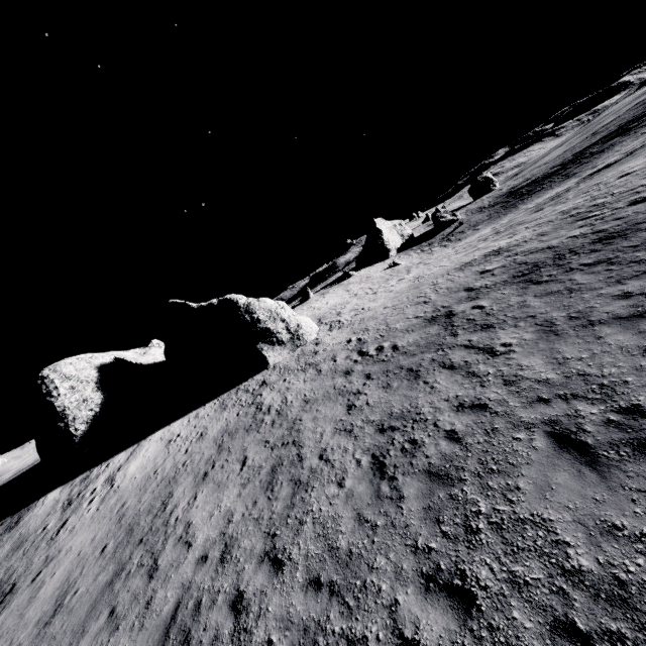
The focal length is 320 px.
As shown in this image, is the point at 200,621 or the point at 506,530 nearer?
the point at 506,530

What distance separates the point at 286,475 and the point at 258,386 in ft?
33.9

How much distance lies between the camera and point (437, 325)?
45.1 feet

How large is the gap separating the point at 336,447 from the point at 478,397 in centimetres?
435

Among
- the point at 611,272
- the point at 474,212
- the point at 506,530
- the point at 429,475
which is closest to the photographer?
the point at 506,530

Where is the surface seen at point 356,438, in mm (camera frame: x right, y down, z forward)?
(1013, 3464, 9680)

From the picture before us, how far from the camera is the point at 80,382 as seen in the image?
2108 centimetres

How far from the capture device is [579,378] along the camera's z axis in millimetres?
6789

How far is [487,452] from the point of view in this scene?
6.50m

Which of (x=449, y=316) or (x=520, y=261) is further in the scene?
(x=520, y=261)

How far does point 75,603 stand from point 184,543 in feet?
13.2

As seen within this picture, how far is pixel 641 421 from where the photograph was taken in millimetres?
5258

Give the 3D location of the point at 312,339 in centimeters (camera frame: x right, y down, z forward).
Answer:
(-78, 123, 2391)

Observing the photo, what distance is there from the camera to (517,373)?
8.05 m

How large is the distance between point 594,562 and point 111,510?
1746 centimetres

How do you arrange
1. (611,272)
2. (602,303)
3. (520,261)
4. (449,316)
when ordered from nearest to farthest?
1. (602,303)
2. (611,272)
3. (449,316)
4. (520,261)

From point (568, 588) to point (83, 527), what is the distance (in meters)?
18.2

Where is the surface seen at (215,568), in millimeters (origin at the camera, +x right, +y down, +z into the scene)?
(-2676, 6117, 8039)

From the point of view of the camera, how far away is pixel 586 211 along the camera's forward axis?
16.2 m

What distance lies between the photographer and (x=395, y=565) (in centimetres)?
556

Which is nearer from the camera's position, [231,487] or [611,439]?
[611,439]

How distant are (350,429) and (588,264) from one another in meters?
9.59

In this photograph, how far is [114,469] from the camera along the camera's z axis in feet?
60.5
